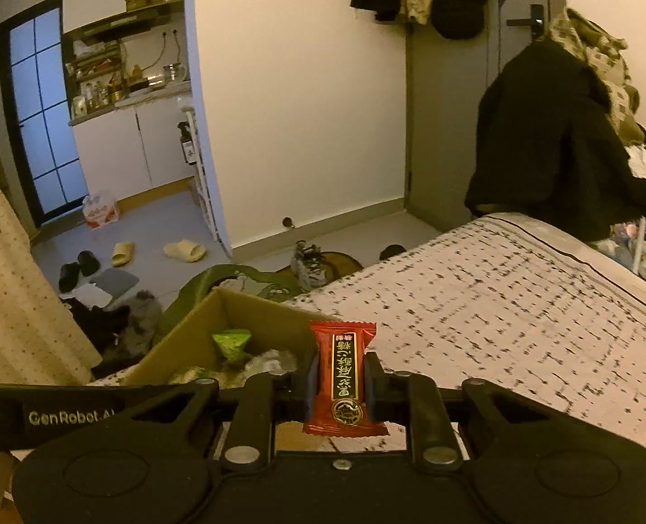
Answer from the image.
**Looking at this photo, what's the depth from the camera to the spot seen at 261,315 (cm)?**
Roughly 33.4 centimeters.

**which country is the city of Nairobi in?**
Kenya

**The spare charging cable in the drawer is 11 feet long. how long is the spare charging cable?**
11 feet

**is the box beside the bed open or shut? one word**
Open

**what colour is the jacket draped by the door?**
The jacket is black.

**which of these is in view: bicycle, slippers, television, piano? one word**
Slippers

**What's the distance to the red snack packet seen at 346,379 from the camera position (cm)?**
Roughly 12.1 centimeters.

